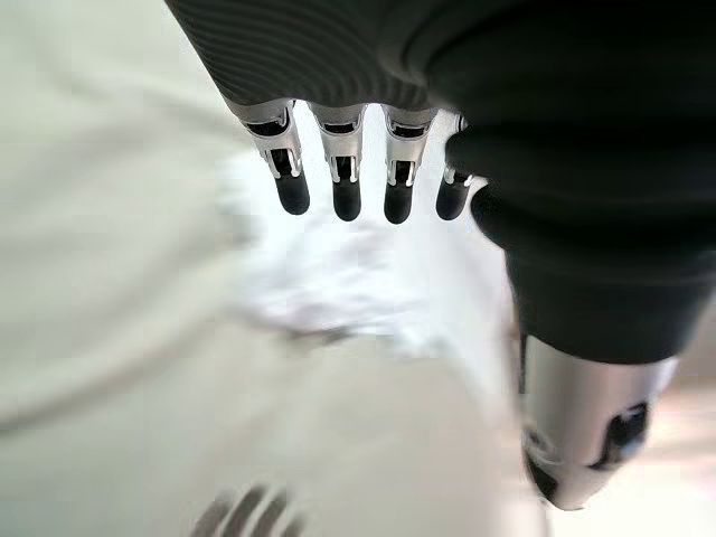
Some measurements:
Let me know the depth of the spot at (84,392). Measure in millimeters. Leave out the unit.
233
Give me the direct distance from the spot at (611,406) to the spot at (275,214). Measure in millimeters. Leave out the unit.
370
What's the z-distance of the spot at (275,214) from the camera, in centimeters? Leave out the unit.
39.0
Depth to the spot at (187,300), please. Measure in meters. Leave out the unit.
0.287
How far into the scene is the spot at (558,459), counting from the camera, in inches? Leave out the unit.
3.4
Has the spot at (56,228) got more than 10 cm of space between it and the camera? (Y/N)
Y
